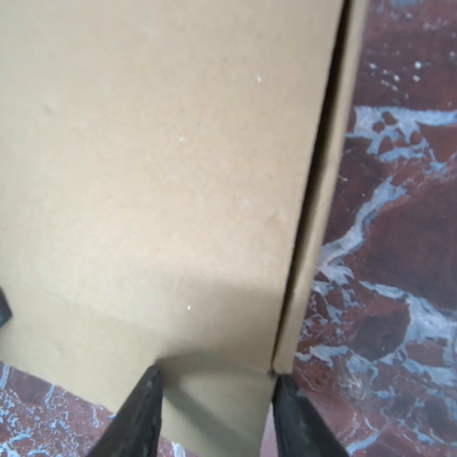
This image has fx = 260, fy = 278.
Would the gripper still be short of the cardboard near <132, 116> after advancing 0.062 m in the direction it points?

no

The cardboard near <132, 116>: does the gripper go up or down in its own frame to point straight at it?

up

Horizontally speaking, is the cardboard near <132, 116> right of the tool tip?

no

